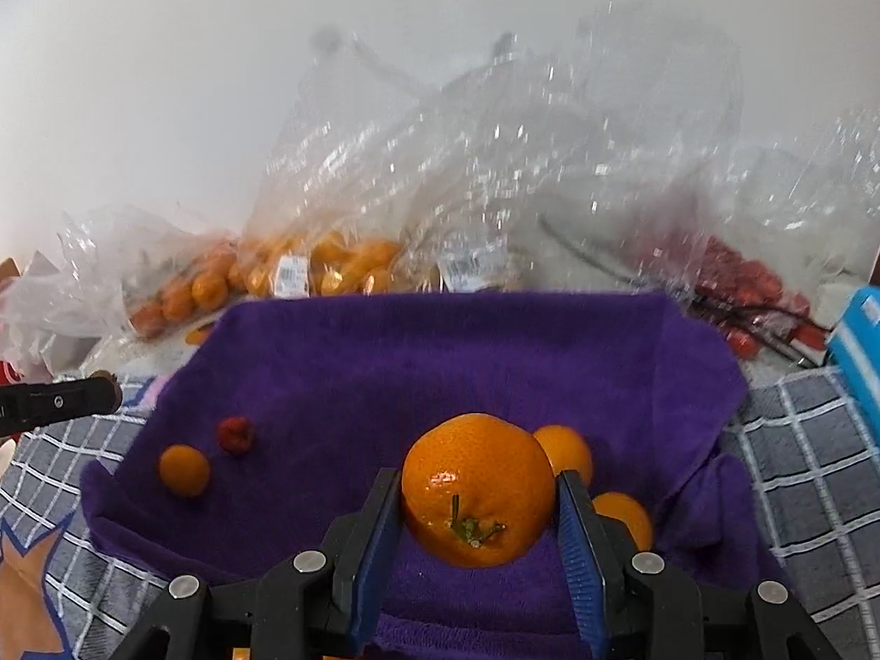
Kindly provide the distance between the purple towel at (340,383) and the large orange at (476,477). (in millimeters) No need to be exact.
195
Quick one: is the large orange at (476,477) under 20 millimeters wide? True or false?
False
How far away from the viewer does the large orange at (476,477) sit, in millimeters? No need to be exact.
100
